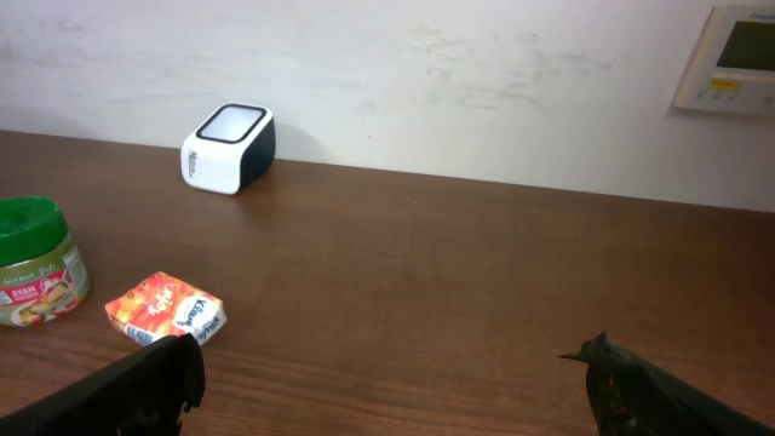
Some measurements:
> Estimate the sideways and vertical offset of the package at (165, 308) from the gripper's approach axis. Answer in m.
left: 0.168 m and down: 0.116 m
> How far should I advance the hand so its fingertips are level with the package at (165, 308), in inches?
6.6 in
